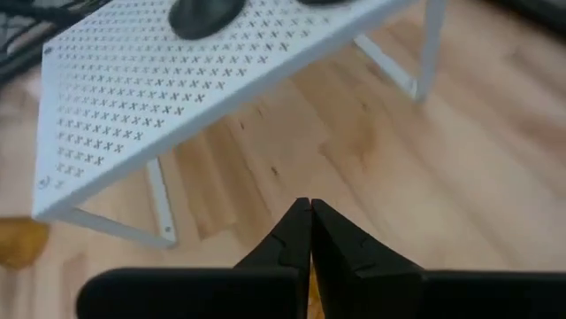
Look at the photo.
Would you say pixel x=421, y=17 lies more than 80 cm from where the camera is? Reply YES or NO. NO
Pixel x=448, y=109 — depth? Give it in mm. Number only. 274
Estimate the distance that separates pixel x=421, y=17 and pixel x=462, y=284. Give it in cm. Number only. 37.5
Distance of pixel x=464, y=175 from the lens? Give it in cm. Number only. 24.4
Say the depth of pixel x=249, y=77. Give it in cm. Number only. 18.0
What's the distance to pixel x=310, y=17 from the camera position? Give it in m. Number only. 0.188
